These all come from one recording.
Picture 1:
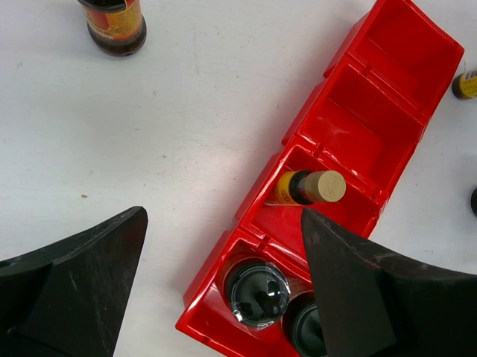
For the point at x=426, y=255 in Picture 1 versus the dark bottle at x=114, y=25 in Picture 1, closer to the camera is the dark bottle at x=114, y=25 in Picture 1.
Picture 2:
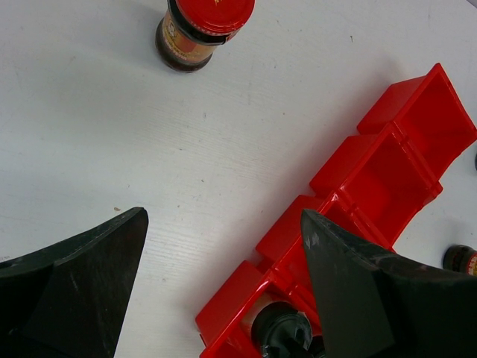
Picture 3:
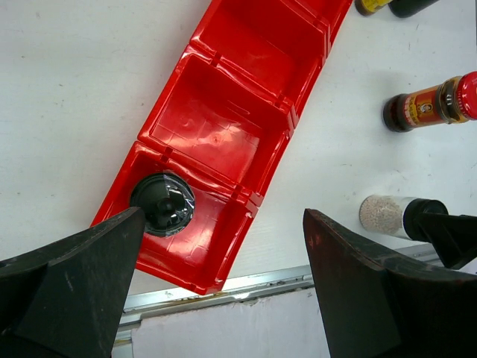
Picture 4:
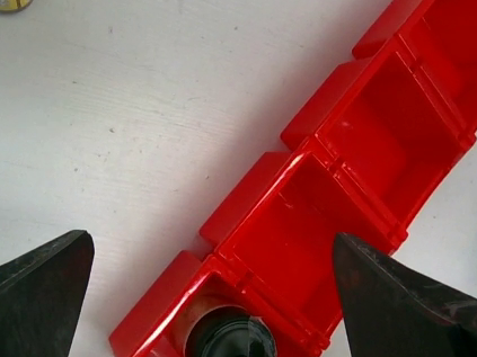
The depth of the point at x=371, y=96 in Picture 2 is 45.7 cm.
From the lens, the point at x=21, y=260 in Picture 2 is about 8.1 cm away.
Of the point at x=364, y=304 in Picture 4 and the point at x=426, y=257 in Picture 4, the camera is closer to the point at x=364, y=304 in Picture 4.
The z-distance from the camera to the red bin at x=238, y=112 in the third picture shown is 40.6 cm.
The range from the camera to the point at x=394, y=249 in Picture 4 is 40.7 cm.
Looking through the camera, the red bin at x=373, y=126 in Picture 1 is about 42.5 cm away.
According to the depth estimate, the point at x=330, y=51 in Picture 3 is 42.6 cm from the camera.
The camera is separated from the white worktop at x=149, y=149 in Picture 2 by 34.4 cm.
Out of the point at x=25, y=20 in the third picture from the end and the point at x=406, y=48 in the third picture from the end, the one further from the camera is the point at x=406, y=48 in the third picture from the end.
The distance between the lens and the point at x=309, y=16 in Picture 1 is 42.5 cm.
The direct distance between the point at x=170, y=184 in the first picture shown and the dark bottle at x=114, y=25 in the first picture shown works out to 18.4 cm.
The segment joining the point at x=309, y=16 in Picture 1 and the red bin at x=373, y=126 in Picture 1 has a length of 18.6 cm.
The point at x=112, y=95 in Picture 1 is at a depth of 36.0 cm.
